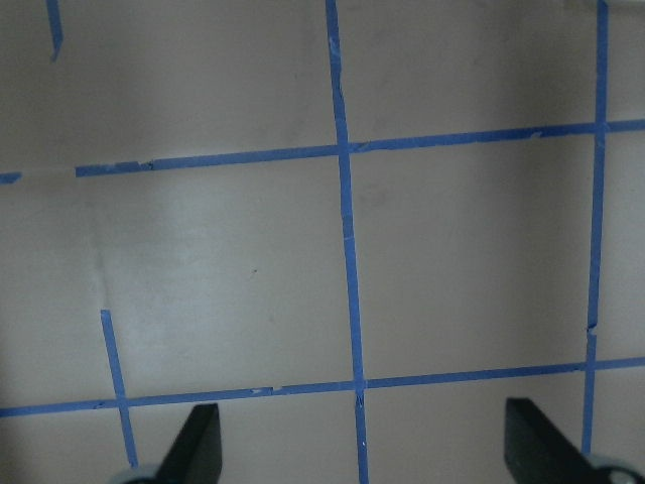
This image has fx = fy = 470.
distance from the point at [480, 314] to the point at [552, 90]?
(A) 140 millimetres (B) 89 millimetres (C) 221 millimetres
C
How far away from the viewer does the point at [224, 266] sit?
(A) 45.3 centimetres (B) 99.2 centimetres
A
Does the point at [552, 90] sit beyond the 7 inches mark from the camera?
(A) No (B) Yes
B
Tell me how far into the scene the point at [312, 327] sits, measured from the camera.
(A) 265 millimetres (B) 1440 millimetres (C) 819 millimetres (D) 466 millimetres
D
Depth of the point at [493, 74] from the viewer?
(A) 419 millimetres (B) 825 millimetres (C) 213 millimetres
A
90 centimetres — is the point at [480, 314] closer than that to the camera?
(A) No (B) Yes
B
